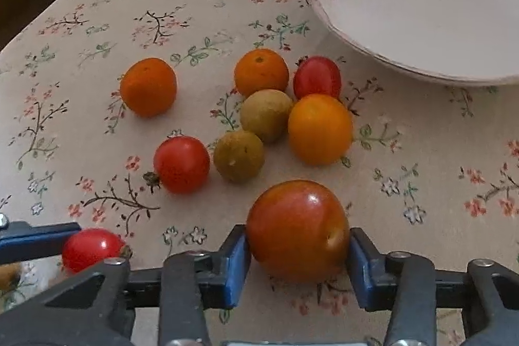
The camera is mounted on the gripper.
Question: To tow the white plate at pixel (442,17) closer to the centre of the photo, which side of it should the rope be tied to, right or left?
Answer: left

Question: If the white plate at pixel (442,17) were pushed directly toward the centre of the photo, which way would it move in the image, right or left?
Answer: left

